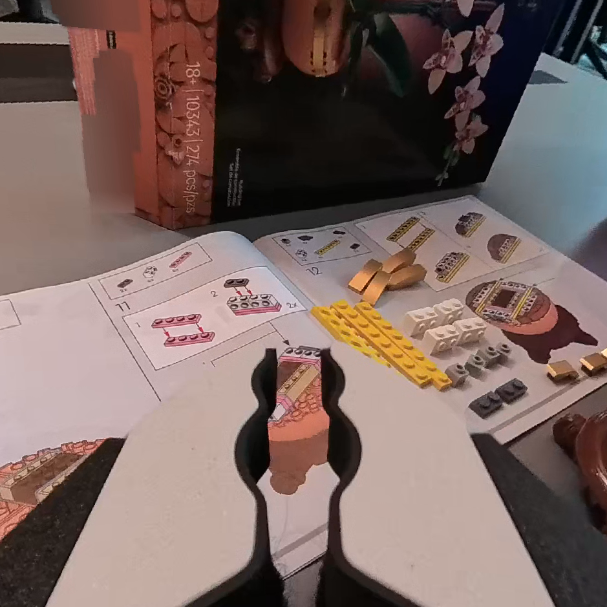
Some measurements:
**Question:** What depth does the camera see pixel <319, 173> at?
(1) 16.8 cm
(2) 34.2 cm
(3) 24.0 cm
(4) 11.7 cm
**Answer:** (2) 34.2 cm

**Question:** Camera distance of pixel <505, 582>?
(1) 3.5 cm
(2) 6.4 cm
(3) 11.5 cm
**Answer:** (2) 6.4 cm

**Question:** Nearer to camera: pixel <254, 531>, or pixel <175, 266>?
(1) pixel <175, 266>
(2) pixel <254, 531>
**Answer:** (2) pixel <254, 531>

**Question:** I want the one farther from the camera, pixel <278, 300> or pixel <76, 575>.
(1) pixel <278, 300>
(2) pixel <76, 575>
**Answer:** (1) pixel <278, 300>

